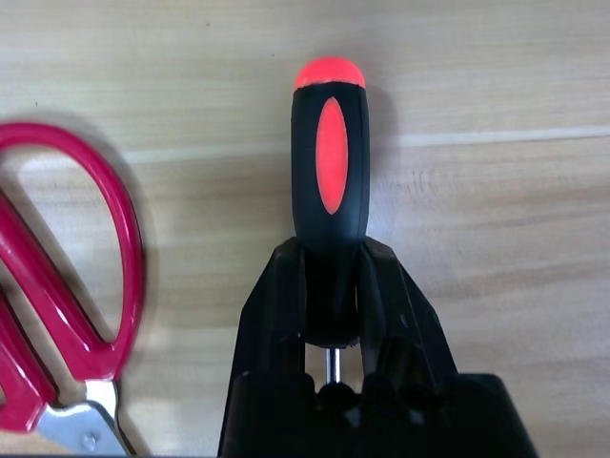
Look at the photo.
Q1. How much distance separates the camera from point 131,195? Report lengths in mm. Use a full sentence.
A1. The camera sees point 131,195 at a depth of 123mm.

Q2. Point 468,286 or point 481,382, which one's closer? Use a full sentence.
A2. When point 481,382 and point 468,286 are compared by distance to the camera, the closer is point 481,382.

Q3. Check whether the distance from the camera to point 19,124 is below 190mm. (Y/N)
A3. Y

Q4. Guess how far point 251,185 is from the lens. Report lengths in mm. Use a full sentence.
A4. The camera's distance to point 251,185 comes out to 124mm.

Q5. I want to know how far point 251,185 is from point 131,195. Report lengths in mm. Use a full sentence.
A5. distance from point 251,185 to point 131,195 is roughly 40mm

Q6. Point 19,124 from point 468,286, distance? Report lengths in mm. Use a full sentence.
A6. Going straight from point 19,124 to point 468,286 covers 157mm.

